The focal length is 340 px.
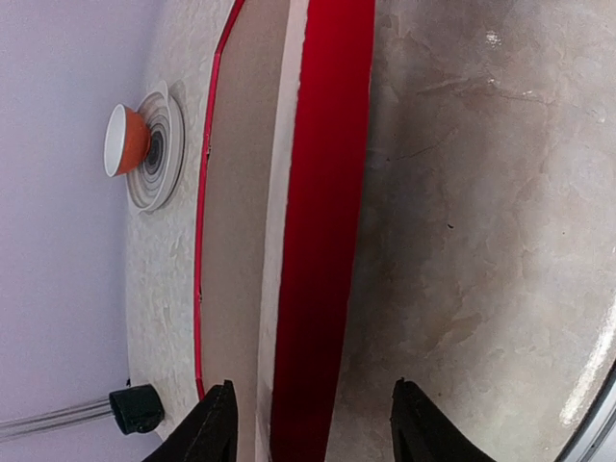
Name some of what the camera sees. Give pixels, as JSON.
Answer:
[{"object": "brown backing board", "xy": [236, 192]}]

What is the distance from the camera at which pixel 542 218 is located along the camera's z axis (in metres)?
0.175

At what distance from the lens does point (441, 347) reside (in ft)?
0.723

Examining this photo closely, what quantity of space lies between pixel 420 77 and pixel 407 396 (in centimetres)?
21.9

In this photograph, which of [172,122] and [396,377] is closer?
[396,377]

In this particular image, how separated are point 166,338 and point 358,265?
38.5 centimetres

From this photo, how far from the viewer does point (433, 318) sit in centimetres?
22.4

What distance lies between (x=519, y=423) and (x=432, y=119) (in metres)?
0.224

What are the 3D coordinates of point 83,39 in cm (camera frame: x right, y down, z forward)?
(-39.9, -33.9, 44.1)

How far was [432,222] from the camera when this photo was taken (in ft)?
0.736

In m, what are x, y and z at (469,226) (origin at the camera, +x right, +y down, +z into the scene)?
(0.105, -0.003, 0.207)

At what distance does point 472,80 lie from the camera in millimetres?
199

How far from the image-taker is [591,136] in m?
0.150

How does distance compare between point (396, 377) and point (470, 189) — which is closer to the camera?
point (470, 189)

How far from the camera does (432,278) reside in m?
0.225

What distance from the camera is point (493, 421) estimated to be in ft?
0.629

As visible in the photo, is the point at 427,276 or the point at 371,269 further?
the point at 371,269

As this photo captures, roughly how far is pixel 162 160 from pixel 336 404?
0.399 metres
